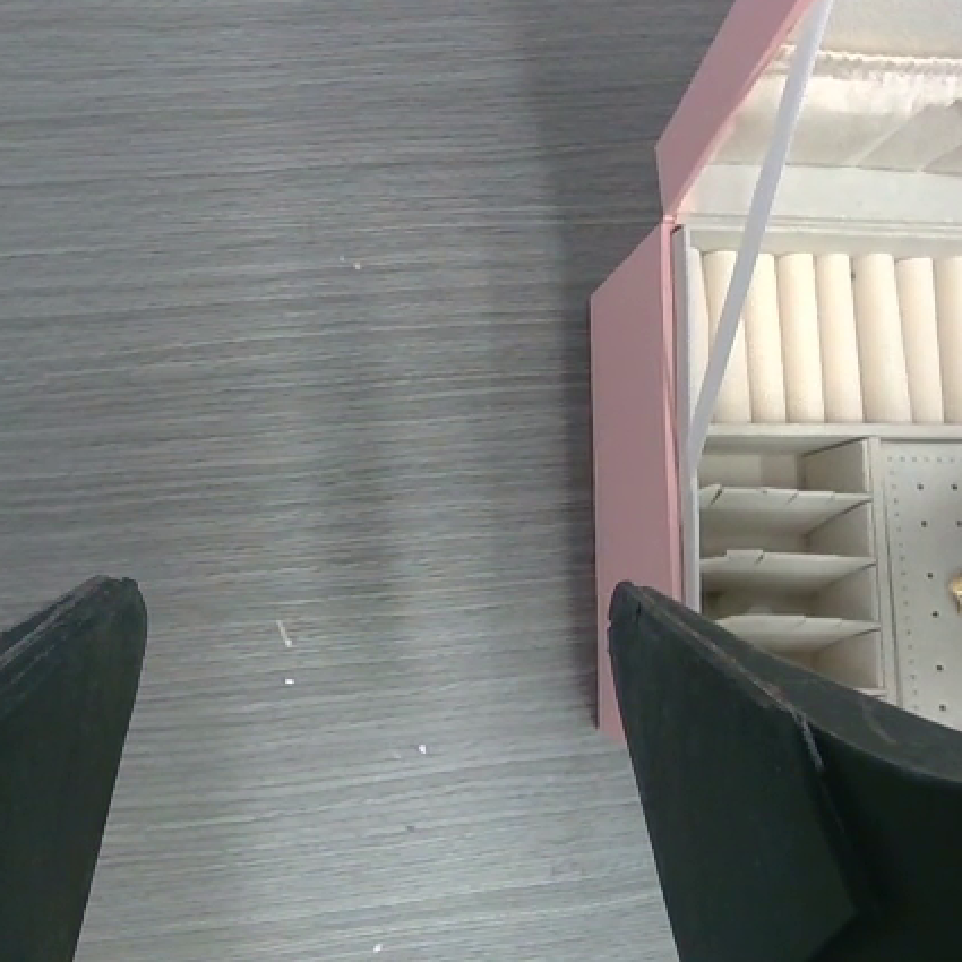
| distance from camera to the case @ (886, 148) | 27.2 cm |
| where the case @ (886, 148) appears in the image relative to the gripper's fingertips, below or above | above |
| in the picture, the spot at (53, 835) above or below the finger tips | below |
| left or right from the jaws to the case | right |
